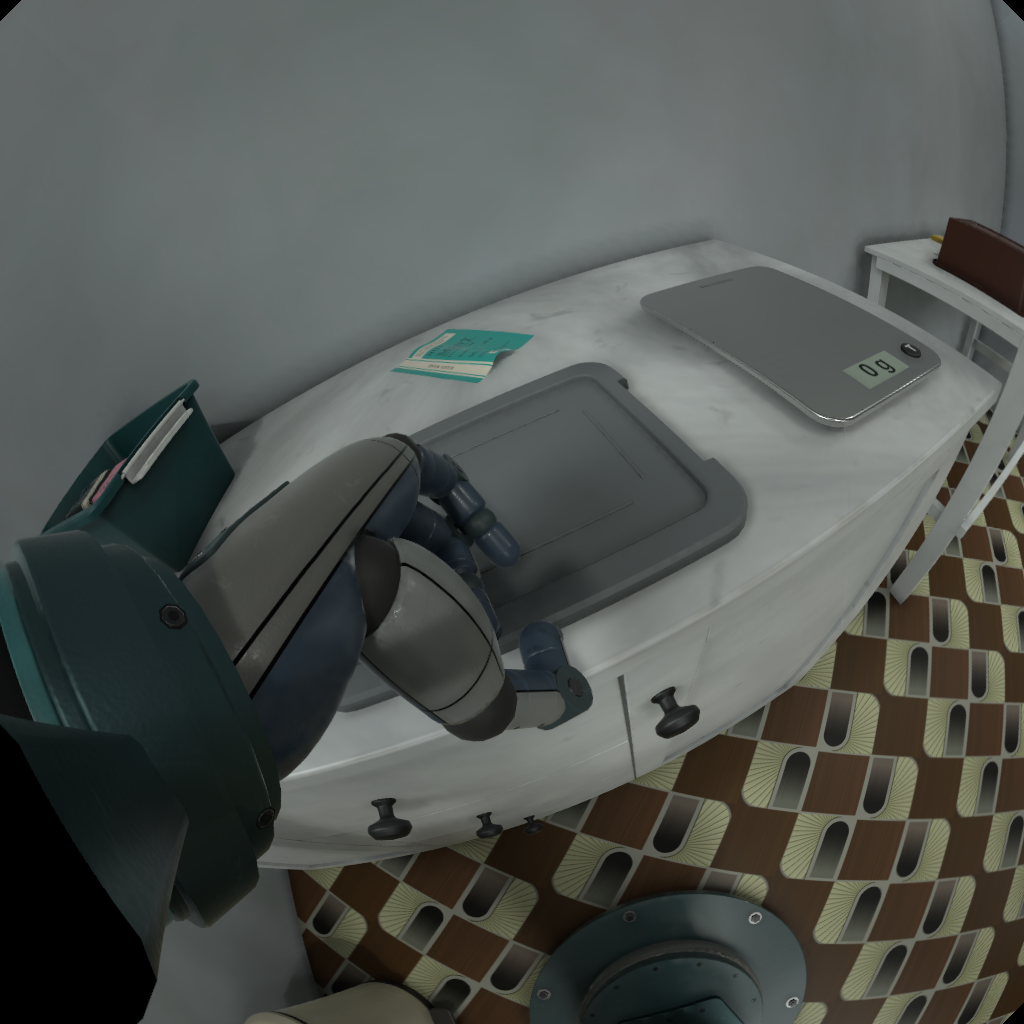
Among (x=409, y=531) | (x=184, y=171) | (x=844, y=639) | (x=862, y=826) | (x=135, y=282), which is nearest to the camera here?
(x=409, y=531)

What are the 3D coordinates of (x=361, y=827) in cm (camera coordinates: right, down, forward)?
(-15.4, 32.3, 33.5)

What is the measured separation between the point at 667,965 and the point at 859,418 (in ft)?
2.727

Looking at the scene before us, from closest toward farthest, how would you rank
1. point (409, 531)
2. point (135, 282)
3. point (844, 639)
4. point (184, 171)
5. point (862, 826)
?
1. point (409, 531)
2. point (184, 171)
3. point (135, 282)
4. point (862, 826)
5. point (844, 639)

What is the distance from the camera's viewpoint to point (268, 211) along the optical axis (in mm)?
305

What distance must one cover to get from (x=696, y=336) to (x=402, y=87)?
1.234 ft

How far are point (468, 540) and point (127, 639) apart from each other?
0.464 feet

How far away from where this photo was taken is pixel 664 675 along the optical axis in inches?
9.49

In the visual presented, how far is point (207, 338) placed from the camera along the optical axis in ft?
1.194

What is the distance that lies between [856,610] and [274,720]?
0.651 meters

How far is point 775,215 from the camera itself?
0.455m

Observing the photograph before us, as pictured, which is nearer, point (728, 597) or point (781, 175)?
point (728, 597)

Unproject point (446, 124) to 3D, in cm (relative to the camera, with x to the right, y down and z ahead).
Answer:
(-6.6, -39.1, 30.2)

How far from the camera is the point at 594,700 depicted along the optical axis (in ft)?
0.740

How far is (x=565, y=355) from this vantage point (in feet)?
1.073

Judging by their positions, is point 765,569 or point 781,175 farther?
point 781,175

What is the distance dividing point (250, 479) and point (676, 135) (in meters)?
0.626

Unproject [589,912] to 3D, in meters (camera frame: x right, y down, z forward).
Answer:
(0.154, 0.797, 0.576)

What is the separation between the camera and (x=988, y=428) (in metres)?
0.396

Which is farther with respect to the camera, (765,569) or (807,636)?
(807,636)

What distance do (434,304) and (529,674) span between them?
437 millimetres

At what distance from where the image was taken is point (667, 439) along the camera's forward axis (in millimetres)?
220

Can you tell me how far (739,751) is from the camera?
0.714 meters
